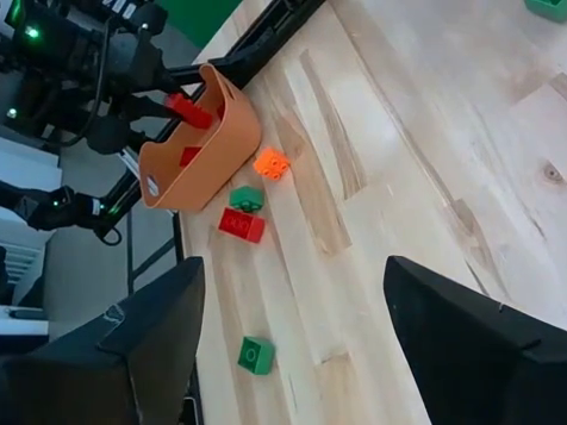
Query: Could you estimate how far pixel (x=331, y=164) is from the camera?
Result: roughly 43.9 cm
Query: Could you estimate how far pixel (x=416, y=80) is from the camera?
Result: roughly 39.0 cm
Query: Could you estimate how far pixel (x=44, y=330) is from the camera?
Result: roughly 323.1 cm
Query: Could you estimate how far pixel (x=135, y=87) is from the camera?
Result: roughly 43.5 cm
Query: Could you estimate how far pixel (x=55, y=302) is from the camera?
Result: roughly 339.4 cm
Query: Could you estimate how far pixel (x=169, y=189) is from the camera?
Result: roughly 52.0 cm
